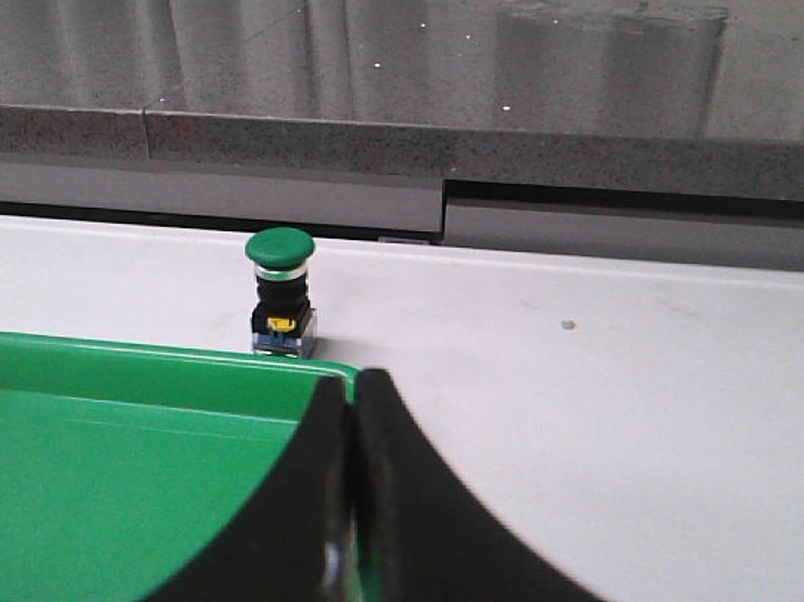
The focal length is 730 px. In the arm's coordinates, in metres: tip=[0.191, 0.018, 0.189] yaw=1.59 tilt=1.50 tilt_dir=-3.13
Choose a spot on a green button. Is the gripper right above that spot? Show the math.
Green button: pixel (281, 286)
Going straight down, the gripper lands: below the image
Error right in the image ≈ -0.040 m
Error up in the image ≈ 0.257 m
Image right, in the arm's axes = (cos(yaw), sin(yaw)) = (cos(1.59), sin(1.59)) = (-0.019, 1.000)
Image up, in the arm's axes = (-sin(yaw), cos(yaw)) = (-1.000, -0.019)
Move = error right * image right + error up * image up = -0.040 * (-0.019, 1.000) + 0.257 * (-1.000, -0.019) = (-0.256, -0.045) m
Target = tip + move = (0.191, 0.018) + (-0.256, -0.045) = (-0.065, -0.027) m
Length of the move = sqrt((-0.256)^2 + (-0.045)^2) = 0.260 m
Lined up (within 0.02 m)? 0.260 >= 0.02, so no
